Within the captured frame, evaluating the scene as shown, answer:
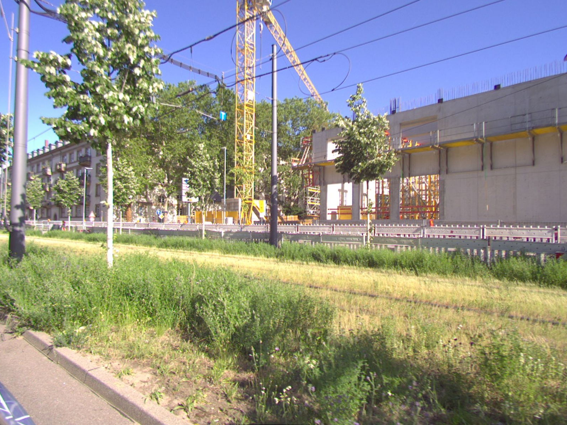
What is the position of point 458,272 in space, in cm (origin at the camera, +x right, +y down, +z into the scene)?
(502, 169, 1033)

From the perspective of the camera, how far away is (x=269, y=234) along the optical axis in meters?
17.7

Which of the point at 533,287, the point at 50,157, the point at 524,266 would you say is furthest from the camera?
the point at 50,157

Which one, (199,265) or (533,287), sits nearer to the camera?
(533,287)

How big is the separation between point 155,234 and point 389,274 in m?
18.4

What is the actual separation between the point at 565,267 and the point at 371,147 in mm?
6676

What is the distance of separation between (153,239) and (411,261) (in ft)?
53.0

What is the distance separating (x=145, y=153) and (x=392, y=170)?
151 ft

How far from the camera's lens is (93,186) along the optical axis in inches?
2188

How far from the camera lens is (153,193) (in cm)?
5893

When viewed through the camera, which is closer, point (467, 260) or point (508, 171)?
point (467, 260)

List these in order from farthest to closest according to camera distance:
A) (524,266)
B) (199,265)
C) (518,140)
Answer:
(518,140), (199,265), (524,266)

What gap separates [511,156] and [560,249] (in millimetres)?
17102

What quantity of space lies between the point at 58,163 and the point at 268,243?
216 feet

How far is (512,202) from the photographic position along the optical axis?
983 inches

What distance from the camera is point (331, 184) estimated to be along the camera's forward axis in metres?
36.2

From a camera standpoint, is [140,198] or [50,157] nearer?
[140,198]

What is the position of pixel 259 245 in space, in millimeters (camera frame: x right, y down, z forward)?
(-1133, 1473, 16213)

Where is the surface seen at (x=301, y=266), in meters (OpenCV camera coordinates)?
(0.60, 1.81, 12.25)

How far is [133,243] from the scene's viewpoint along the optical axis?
849 inches

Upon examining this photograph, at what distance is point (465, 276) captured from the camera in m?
10.1

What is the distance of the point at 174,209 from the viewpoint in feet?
203

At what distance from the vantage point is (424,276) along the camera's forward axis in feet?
33.9
